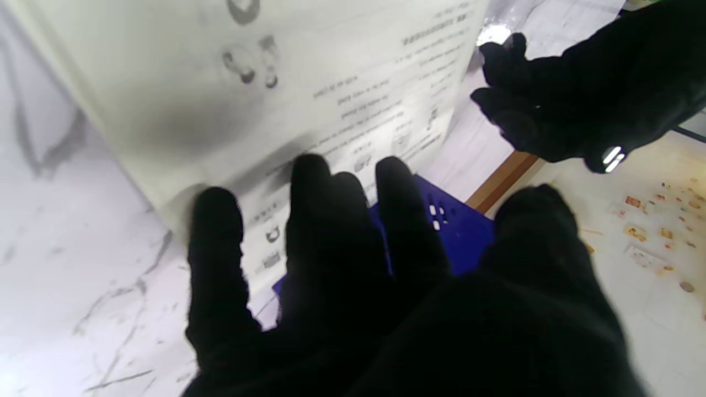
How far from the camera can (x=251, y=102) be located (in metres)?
0.109

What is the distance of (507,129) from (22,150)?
0.796 feet

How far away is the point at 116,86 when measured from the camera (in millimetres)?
75

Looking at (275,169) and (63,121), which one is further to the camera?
(275,169)

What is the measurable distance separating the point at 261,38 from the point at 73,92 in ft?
0.179

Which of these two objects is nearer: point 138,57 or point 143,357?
point 138,57

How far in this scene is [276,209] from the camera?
14.4 cm

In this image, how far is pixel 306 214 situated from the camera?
11.4 centimetres

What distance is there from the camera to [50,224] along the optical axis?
0.261ft

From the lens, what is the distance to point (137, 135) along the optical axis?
8.5 cm

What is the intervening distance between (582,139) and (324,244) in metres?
0.193

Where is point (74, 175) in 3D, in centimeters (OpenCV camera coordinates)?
(-7.1, -0.6, 7.8)

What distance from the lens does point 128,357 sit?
0.127 m

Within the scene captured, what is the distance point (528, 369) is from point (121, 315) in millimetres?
132

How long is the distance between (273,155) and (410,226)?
2.43 inches

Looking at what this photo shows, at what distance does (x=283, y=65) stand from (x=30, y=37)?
69 mm

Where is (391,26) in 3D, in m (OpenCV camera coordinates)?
(0.023, -0.086, 0.148)

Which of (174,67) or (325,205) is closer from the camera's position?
(174,67)

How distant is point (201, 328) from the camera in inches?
3.60

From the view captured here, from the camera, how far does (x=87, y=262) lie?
0.092m

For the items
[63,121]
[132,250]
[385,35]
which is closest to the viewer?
[63,121]

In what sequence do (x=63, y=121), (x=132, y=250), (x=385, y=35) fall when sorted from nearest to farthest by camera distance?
1. (x=63, y=121)
2. (x=132, y=250)
3. (x=385, y=35)

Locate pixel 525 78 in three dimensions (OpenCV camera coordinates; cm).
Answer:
(13.3, -8.9, 21.9)
